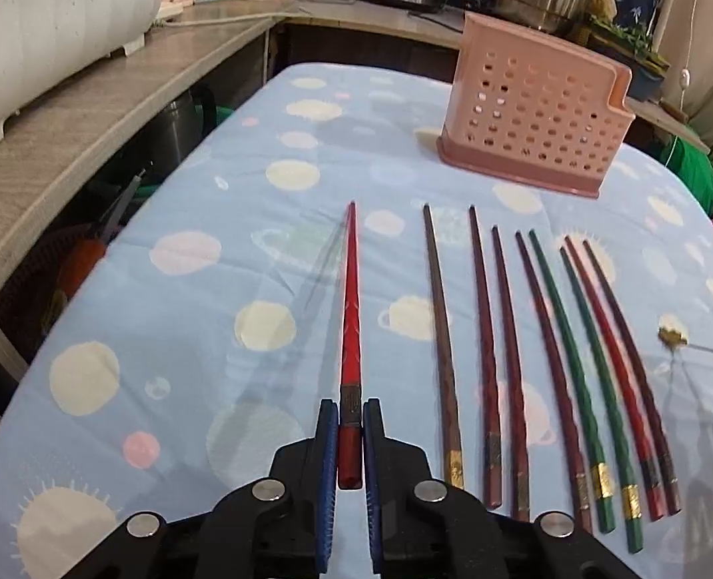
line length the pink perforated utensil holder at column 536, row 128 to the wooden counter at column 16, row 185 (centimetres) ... 42.2
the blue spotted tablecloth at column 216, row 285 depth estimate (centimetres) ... 24.1
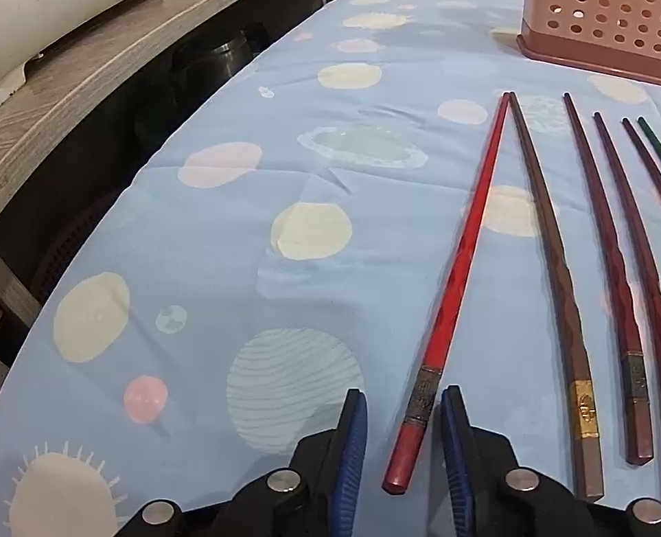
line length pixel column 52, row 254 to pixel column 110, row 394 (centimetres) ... 47.9
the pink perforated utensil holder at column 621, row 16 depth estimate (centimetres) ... 22.8
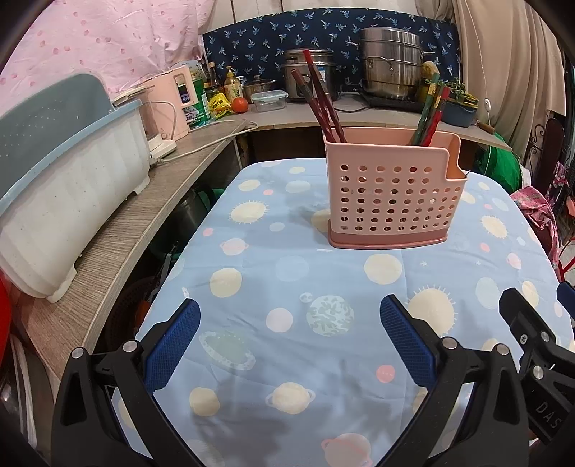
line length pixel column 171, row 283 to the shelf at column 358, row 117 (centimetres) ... 71.4
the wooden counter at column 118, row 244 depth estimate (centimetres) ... 26.3
